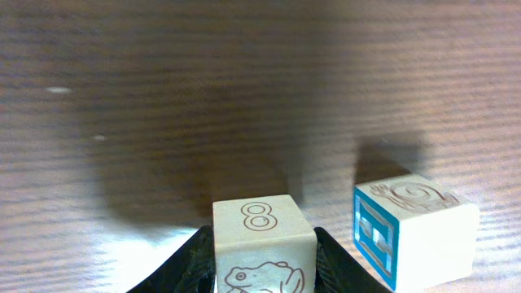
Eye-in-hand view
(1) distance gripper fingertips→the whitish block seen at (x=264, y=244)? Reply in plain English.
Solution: Measured from the fingertips, the whitish block seen at (x=264, y=244) is 19 mm away.
